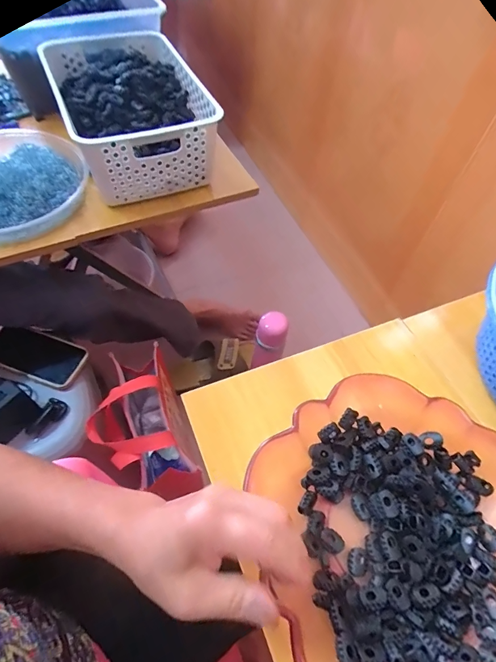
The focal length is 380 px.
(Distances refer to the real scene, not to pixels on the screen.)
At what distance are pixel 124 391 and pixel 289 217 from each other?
0.85 m

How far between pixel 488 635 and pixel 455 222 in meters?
0.67

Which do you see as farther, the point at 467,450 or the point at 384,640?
the point at 467,450

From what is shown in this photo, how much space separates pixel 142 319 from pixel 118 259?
513mm

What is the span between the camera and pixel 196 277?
1205 mm

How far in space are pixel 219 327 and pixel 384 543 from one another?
706 millimetres

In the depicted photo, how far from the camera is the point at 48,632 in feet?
1.03

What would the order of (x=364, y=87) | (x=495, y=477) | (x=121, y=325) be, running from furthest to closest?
1. (x=364, y=87)
2. (x=121, y=325)
3. (x=495, y=477)

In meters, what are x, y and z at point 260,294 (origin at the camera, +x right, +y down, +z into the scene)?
(0.041, -0.122, 1.259)

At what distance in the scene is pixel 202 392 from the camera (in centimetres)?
41.6

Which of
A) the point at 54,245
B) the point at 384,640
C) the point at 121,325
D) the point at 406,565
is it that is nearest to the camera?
the point at 384,640

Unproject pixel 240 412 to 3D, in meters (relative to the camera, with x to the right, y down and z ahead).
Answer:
(-0.009, 0.094, 0.434)

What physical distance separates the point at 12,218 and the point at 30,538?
433mm

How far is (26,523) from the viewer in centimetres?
26.6

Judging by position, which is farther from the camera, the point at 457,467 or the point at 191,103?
the point at 191,103

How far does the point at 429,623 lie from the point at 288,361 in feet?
0.85

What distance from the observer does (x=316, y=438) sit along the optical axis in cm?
35.9

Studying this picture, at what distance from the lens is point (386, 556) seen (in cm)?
31.8

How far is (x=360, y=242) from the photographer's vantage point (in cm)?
118.4

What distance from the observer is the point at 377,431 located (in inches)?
14.90

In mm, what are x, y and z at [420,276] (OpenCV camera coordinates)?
(379, -119, 826)

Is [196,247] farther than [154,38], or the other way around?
[196,247]

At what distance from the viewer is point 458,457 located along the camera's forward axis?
1.159 ft
